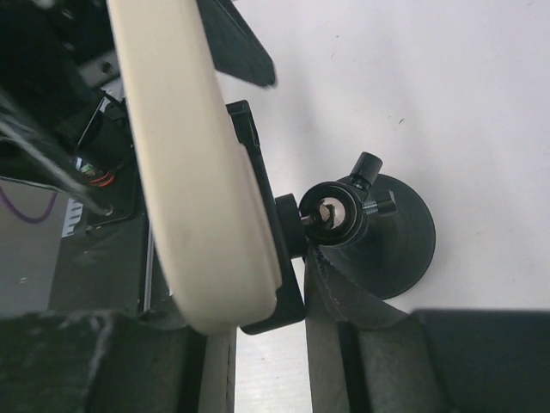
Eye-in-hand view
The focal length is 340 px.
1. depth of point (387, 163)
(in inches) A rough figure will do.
~13 inches
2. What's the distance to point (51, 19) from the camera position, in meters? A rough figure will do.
~0.15 meters
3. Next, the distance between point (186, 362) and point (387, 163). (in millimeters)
~316 millimeters
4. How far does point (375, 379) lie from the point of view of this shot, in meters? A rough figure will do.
~0.05 meters
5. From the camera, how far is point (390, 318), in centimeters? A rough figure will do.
~7 centimeters
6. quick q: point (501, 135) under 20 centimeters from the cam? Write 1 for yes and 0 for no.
0
